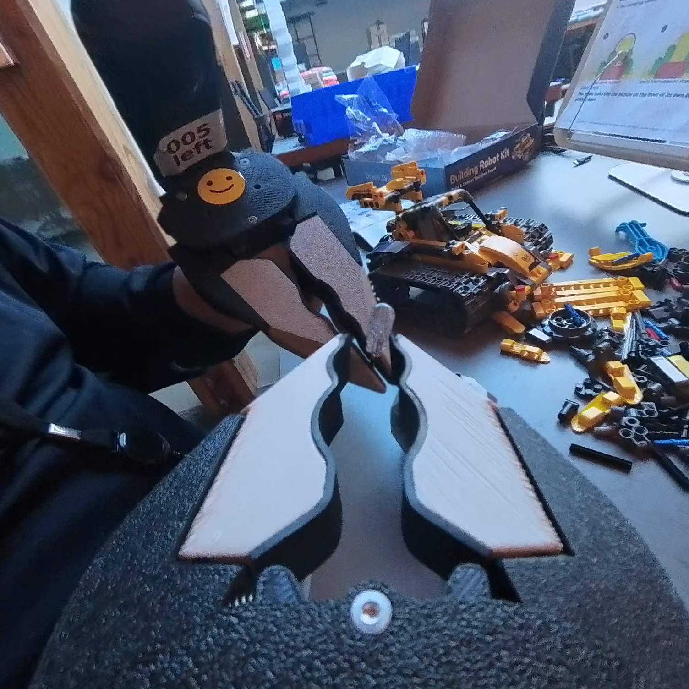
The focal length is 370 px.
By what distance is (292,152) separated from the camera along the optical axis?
960 mm

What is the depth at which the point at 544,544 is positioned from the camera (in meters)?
0.059

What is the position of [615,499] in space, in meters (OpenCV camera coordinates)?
(0.144, 0.083, 0.176)

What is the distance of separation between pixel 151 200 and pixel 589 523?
126.1cm

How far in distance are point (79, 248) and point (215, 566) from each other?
4417 millimetres

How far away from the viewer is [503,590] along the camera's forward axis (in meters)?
0.056

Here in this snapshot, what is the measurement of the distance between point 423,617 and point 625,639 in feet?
0.096

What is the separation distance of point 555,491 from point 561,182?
663mm

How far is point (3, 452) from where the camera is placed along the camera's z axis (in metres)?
0.197

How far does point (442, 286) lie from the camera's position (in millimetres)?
307

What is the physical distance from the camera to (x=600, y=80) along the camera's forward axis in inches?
18.94

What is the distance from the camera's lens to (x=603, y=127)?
46.2cm

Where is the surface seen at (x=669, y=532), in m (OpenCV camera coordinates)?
(0.157, 0.091, 0.157)

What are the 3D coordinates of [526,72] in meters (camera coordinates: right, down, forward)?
(0.319, -0.464, 0.659)

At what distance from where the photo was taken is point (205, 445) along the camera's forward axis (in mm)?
86

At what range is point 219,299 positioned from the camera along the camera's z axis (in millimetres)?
195
